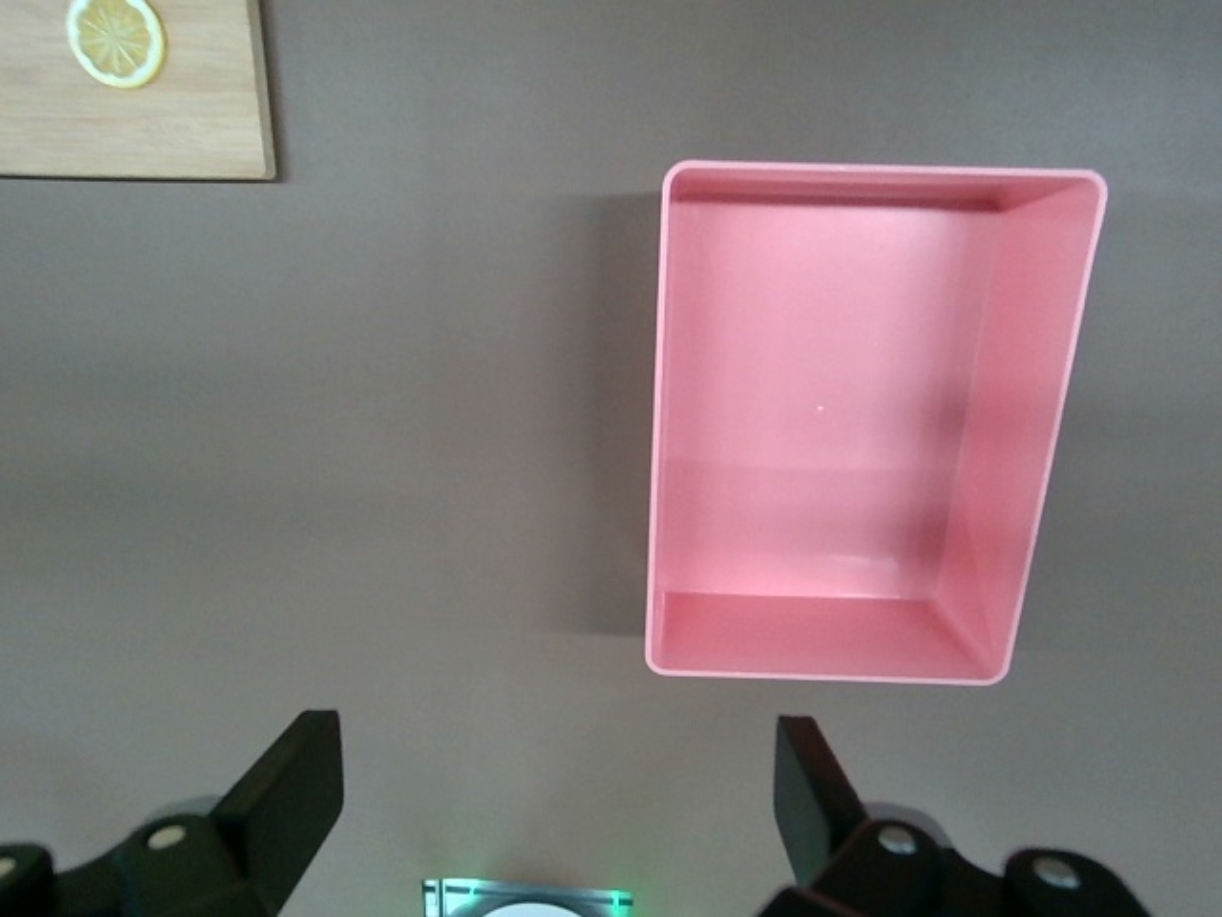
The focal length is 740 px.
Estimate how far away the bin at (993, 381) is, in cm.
47.1
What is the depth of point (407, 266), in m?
0.518
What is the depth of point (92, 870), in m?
0.105
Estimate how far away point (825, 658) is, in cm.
50.5
